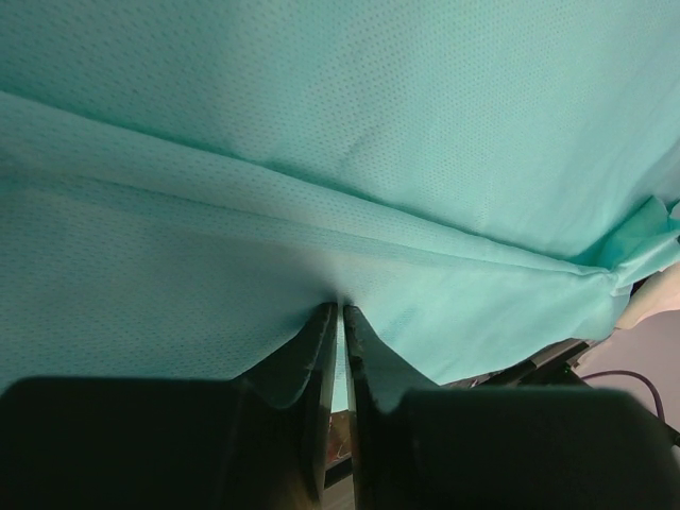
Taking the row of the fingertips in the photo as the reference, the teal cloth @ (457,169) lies above it.
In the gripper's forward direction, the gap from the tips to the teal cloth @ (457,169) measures 3.5 centimeters.
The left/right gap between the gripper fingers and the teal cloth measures 4.2 centimeters to the right.
